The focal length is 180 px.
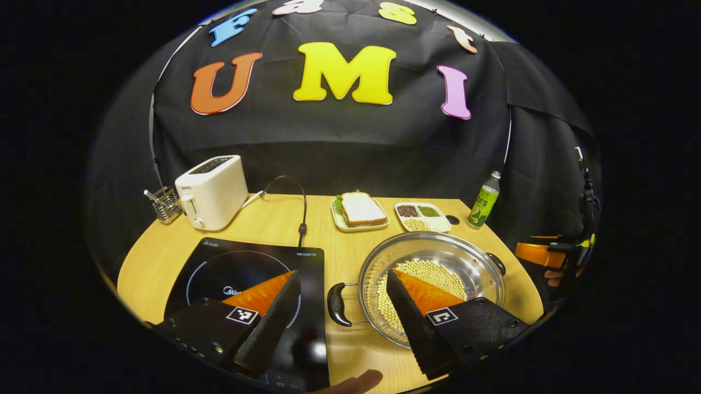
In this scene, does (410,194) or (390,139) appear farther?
(410,194)

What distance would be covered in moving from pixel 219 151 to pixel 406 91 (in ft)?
2.341

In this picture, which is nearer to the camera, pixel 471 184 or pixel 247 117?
pixel 247 117

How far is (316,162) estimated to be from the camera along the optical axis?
57.0cm

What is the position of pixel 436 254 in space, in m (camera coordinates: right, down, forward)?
(0.169, 0.119, 0.293)

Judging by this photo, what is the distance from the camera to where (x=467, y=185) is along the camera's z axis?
64.3 cm

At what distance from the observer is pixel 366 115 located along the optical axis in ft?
1.699

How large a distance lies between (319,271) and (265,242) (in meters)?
0.164

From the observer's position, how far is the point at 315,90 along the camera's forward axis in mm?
458

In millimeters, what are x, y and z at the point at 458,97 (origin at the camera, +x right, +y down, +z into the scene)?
(427, -450, 462)

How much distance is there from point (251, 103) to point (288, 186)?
0.366 meters

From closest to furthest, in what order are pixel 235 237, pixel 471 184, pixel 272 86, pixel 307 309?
pixel 307 309 < pixel 235 237 < pixel 272 86 < pixel 471 184

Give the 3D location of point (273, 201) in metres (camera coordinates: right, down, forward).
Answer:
(-0.230, 0.006, 0.505)

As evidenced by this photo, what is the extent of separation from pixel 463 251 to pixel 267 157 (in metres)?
0.627

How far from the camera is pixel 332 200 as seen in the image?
0.522m

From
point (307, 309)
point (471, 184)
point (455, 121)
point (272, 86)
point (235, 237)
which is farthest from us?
point (471, 184)

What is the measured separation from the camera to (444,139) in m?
0.563

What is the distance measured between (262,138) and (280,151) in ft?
0.285

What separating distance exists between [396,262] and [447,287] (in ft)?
0.362

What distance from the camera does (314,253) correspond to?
28.6cm

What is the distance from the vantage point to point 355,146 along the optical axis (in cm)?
56.1

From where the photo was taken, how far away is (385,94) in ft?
1.596

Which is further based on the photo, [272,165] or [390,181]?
[390,181]
